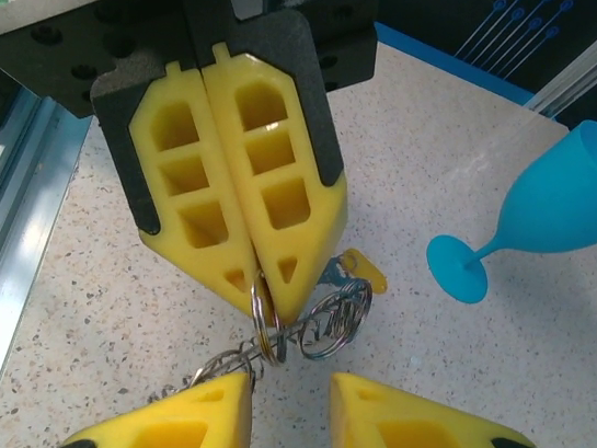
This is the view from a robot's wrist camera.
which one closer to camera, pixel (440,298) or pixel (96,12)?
pixel (96,12)
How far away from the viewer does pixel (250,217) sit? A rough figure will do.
101 mm
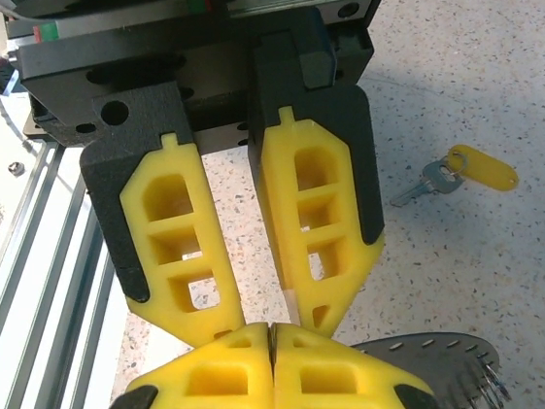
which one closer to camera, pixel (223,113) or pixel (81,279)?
pixel (223,113)
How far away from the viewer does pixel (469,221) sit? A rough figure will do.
251 mm
